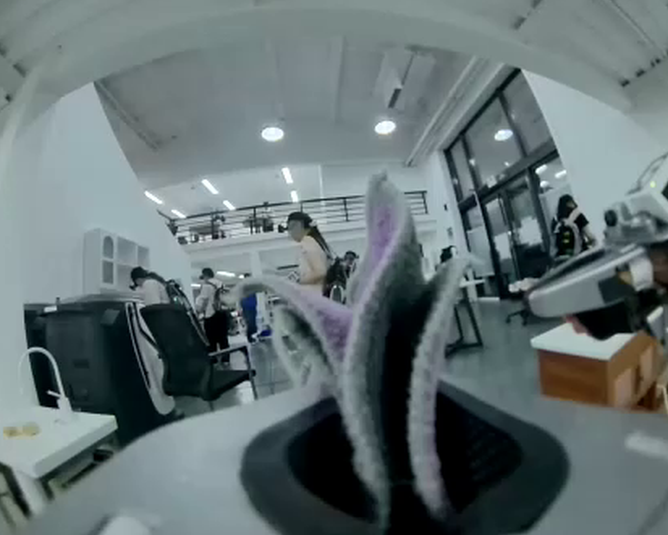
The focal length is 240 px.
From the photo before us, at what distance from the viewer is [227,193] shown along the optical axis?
7970 millimetres

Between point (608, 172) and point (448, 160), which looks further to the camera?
point (448, 160)

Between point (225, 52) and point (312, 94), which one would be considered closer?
point (225, 52)

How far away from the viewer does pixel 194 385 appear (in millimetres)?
1409

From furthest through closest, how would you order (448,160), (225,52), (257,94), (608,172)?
(448,160) → (257,94) → (225,52) → (608,172)

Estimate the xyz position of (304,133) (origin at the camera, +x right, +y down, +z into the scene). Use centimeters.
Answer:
(-92.5, -368.4, 632.6)

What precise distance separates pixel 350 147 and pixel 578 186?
592.7 centimetres

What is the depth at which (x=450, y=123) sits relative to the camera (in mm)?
4774

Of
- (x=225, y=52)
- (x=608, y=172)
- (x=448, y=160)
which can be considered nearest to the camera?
(x=608, y=172)

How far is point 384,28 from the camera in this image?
1077mm

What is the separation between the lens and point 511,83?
3.130 metres

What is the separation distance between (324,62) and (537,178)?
195.79 inches

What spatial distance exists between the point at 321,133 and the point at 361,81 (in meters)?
1.895

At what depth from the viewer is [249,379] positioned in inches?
67.63

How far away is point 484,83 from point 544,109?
1584 mm

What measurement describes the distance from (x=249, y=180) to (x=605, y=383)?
862.8 centimetres

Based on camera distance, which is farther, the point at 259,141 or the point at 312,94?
the point at 259,141

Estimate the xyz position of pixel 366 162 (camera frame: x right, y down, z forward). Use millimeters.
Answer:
(949, -3385, 7395)

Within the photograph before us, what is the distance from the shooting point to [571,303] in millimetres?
132

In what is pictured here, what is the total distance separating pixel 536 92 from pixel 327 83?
14.389 ft

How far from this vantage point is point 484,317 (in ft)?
12.225

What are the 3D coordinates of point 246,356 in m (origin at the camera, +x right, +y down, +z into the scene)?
(-0.640, 0.634, 1.734)

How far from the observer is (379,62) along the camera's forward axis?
13.966ft
